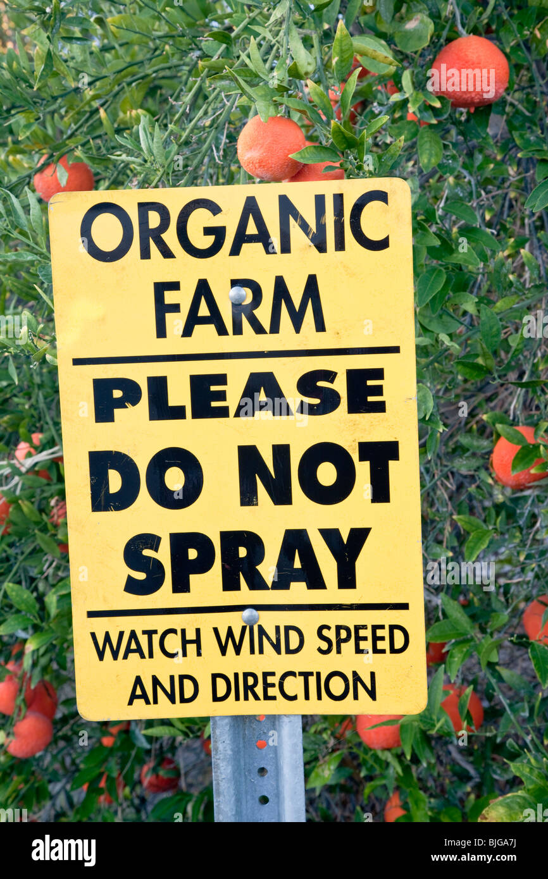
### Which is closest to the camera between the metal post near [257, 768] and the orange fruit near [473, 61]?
metal post

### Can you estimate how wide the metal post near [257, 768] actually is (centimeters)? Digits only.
7.3

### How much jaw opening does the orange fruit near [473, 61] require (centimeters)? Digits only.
7.3

